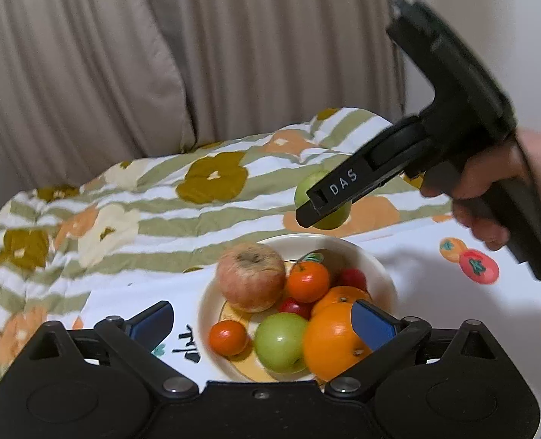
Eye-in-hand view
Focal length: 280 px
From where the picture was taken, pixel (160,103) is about 40.1 inches away.
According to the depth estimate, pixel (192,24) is 36.6 inches from the camera.
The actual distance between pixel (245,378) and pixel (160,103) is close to 42.9 inches.
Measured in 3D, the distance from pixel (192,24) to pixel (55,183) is 42.2 inches.
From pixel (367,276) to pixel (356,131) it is 33.3 inches.
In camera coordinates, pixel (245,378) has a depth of 8.7 inches.
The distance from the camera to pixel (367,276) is 11.3 inches.
